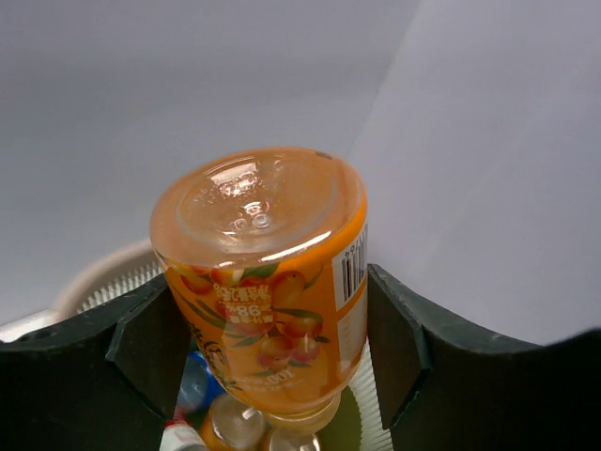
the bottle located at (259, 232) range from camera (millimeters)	102
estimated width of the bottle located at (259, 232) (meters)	0.059
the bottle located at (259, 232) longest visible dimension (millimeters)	92
